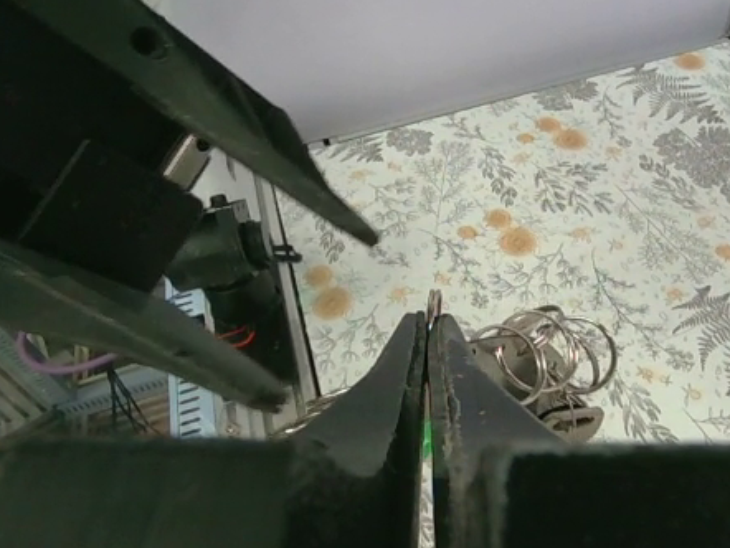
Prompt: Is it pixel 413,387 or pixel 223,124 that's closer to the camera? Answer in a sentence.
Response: In this photo, of pixel 413,387 and pixel 223,124, the one closer to the camera is pixel 413,387.

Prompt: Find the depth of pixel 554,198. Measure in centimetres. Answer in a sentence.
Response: In this image, the depth of pixel 554,198 is roughly 69.8 cm.

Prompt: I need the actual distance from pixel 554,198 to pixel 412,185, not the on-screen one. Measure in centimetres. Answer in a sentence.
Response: The Euclidean distance from pixel 554,198 to pixel 412,185 measures 16.4 cm.

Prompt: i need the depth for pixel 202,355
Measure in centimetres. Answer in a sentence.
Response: Pixel 202,355 lies at roughly 18.2 cm from the camera.

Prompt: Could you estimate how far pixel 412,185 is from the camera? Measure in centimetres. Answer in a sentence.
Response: From the lens, pixel 412,185 is about 75.1 cm away.

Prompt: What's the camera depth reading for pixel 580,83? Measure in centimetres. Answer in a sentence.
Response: The camera sees pixel 580,83 at a depth of 83.1 cm.

